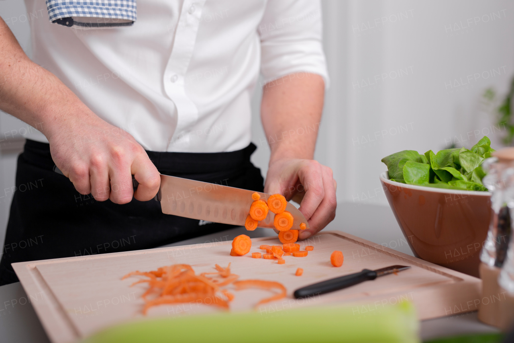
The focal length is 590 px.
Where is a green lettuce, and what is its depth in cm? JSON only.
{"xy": [441, 167], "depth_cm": 67.5}
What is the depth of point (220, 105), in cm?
94.0
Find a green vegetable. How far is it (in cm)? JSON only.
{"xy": [275, 325], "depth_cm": 40.5}
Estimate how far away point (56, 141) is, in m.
0.722
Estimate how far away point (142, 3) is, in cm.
84.7
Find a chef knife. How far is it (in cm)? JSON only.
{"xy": [212, 201], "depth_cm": 78.4}
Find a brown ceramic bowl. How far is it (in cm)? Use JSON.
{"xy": [441, 223], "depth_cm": 63.3}
